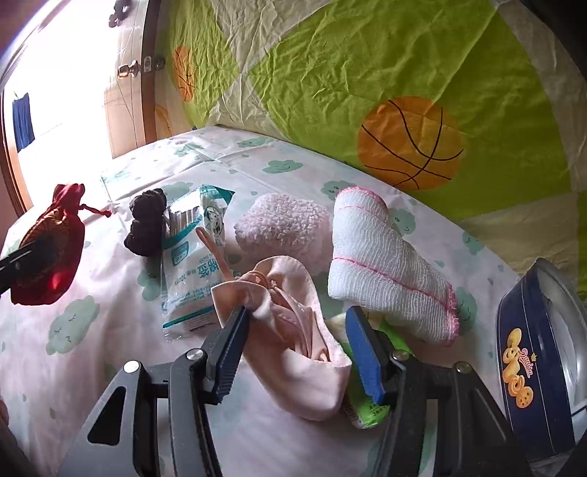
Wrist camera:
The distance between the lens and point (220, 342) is 86 millimetres.
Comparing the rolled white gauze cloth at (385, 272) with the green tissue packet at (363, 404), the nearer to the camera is the green tissue packet.
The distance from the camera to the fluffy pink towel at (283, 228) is 162 millimetres.
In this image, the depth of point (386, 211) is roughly 170 millimetres.
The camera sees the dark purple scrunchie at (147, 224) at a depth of 152 millimetres.
